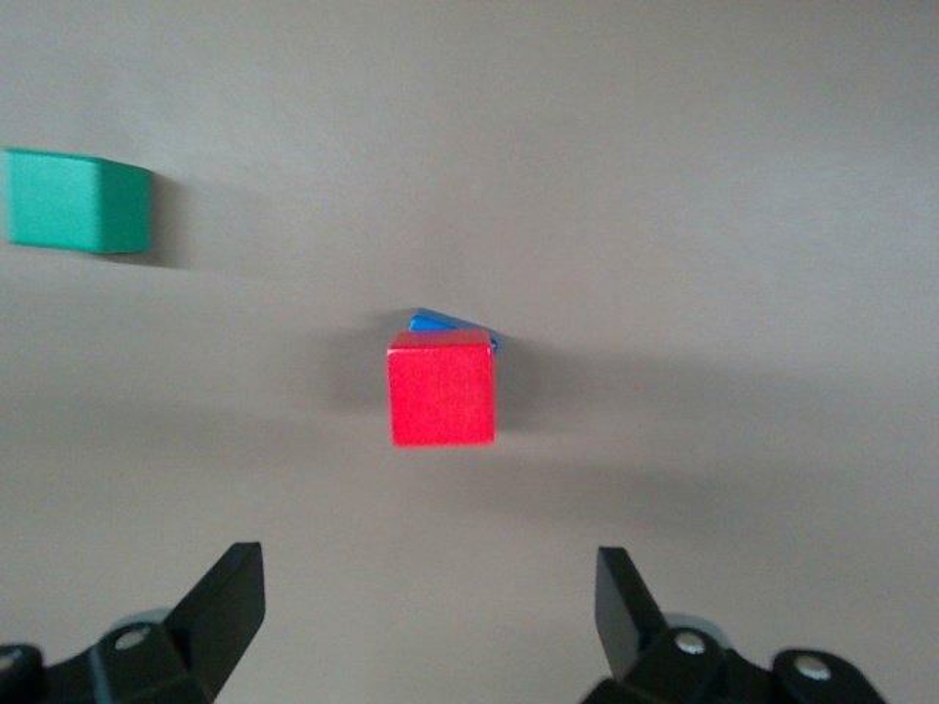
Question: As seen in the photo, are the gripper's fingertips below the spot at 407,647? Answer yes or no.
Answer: no

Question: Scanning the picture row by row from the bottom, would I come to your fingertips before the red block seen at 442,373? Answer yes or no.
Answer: yes

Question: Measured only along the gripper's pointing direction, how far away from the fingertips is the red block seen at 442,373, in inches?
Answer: around 4.2in

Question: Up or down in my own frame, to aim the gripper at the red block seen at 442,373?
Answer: up

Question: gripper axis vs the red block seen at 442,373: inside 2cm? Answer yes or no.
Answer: no

